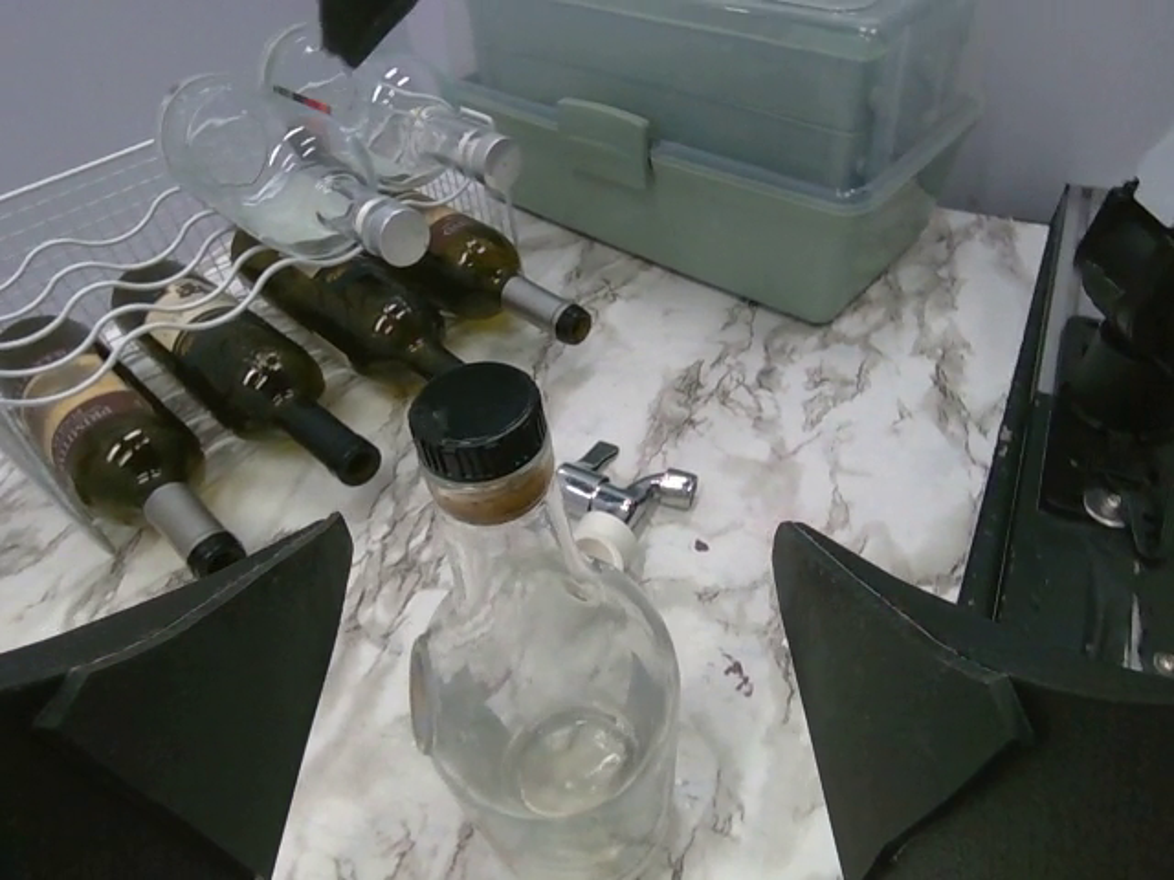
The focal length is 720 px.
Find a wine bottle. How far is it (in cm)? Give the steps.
Position in the image: (243, 367)
Opposite edges: (217, 419), (280, 332)
Apparent size = √((280 - 217)² + (419 - 332)²) = 107 px
True size ≈ 7.0 cm
Depth = focal length × true size / apparent size = 720 × 7.0 / 107 = 47.1 cm
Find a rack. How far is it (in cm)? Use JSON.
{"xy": [112, 215], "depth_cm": 53.1}
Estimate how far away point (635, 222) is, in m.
0.611
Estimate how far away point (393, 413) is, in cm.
53.0
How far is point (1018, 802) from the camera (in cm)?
6.6
